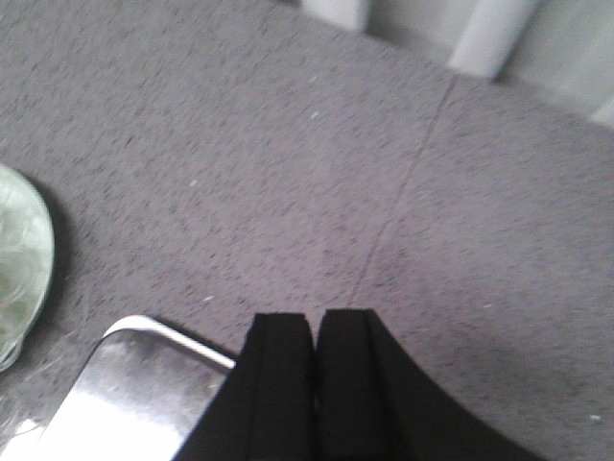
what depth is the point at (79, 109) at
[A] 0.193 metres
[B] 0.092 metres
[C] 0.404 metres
C
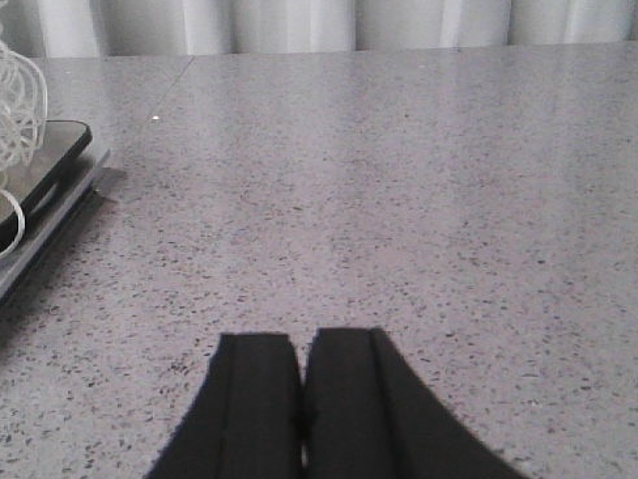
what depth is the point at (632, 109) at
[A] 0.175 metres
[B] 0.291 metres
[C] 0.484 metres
C
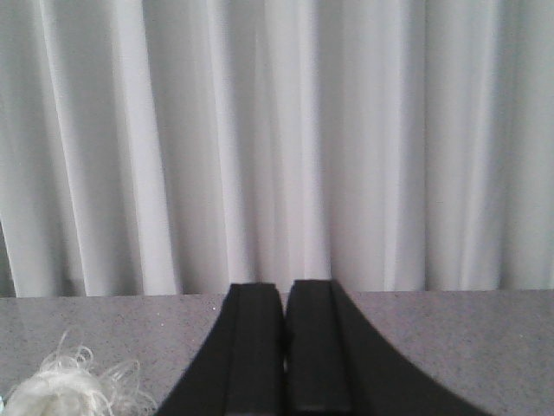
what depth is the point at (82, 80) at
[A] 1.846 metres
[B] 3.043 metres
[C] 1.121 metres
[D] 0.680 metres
D
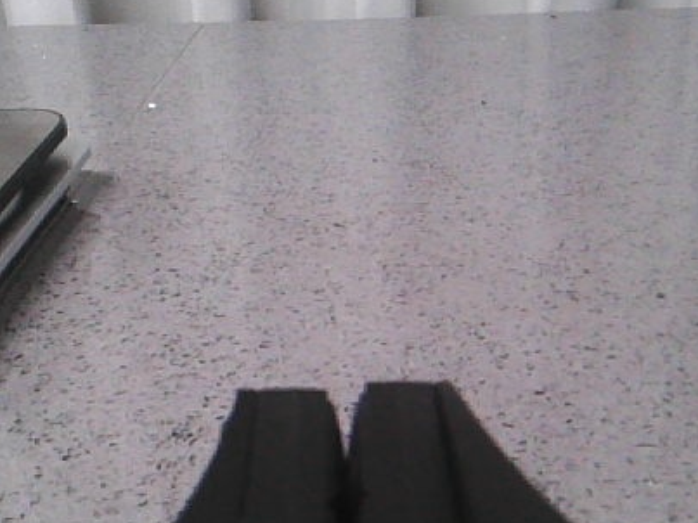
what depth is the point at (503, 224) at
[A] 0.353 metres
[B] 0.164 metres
A
